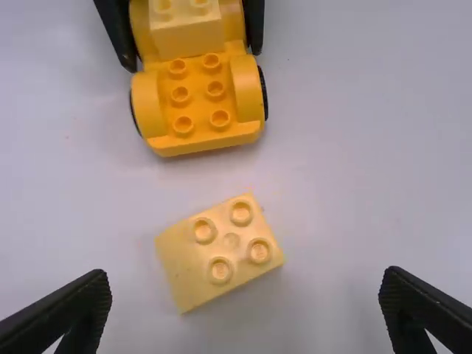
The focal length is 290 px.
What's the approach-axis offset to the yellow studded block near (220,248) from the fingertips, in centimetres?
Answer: 1.9cm
